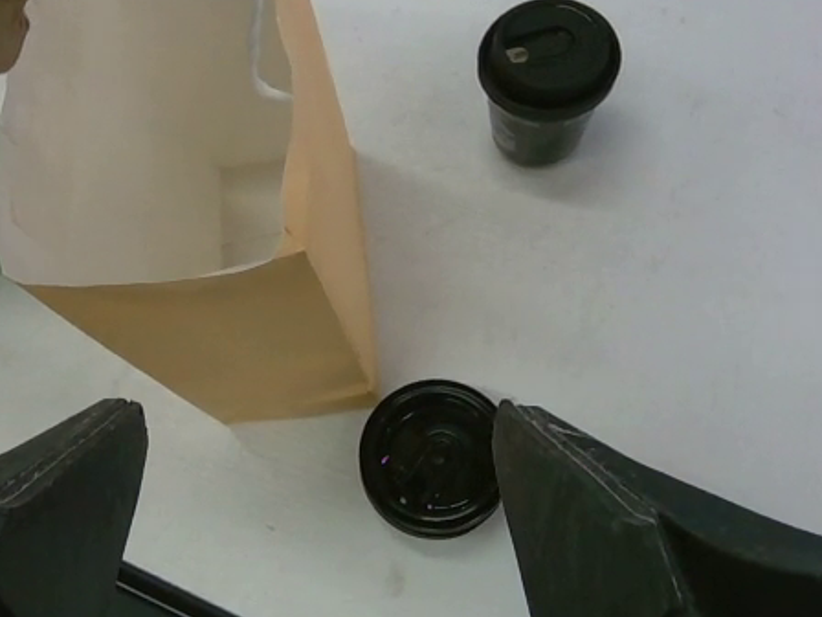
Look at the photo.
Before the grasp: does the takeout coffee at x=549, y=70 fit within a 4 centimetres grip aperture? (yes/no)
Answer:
no
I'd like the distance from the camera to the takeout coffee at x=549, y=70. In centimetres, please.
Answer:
Looks like 44.2 centimetres.
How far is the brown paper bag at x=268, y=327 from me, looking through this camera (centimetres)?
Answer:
Approximately 32.6 centimetres.
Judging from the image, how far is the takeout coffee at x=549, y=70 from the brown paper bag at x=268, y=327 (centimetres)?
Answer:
Just about 25.0 centimetres.
